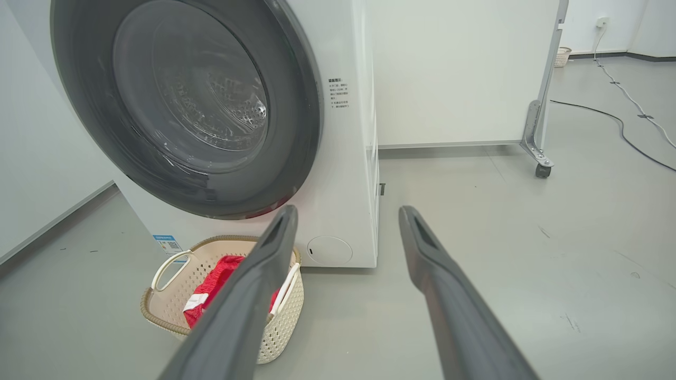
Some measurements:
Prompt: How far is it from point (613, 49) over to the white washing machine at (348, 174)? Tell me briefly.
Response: About 323.7 centimetres.

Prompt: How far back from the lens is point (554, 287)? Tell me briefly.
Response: 54.1 centimetres or so.

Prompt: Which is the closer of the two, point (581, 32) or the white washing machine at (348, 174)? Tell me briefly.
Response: The nearer one is the white washing machine at (348, 174).

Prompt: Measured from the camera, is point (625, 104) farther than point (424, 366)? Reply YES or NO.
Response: YES

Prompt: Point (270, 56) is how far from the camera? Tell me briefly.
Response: Close to 35.0 centimetres.

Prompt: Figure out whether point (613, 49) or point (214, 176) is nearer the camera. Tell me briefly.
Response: That would be point (214, 176).

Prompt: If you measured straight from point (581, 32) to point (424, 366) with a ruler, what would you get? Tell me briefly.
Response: Roughly 309.7 centimetres.

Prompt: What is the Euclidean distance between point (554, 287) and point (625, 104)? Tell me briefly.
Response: Around 146.1 centimetres, point to point.

